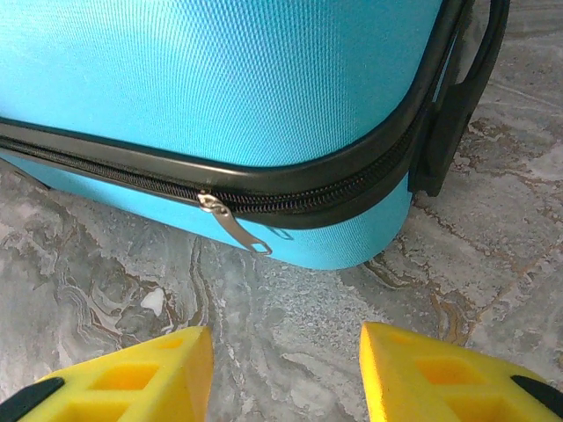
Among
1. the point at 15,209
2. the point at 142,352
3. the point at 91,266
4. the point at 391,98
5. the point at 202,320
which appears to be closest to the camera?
the point at 142,352

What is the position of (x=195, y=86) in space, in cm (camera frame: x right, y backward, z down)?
(-2.4, -9.6, -3.5)

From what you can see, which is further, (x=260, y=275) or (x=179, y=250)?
(x=179, y=250)

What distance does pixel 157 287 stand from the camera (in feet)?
0.848

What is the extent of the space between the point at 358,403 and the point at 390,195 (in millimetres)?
112

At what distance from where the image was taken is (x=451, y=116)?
159 mm

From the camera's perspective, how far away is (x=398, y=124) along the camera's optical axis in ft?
0.380

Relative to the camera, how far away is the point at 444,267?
0.198 metres

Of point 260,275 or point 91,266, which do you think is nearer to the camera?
point 260,275

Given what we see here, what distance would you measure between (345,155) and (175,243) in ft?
0.658

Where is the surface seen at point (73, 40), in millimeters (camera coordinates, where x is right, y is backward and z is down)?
(-62, -101, -51)

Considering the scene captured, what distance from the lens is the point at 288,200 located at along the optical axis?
0.411ft

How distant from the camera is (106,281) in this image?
10.94 inches

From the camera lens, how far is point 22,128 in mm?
169

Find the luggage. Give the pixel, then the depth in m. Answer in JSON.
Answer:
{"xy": [228, 78], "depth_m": 0.091}

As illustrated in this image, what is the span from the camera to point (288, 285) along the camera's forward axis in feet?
0.736

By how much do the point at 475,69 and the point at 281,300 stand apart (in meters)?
0.168

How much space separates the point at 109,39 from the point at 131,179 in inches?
2.88
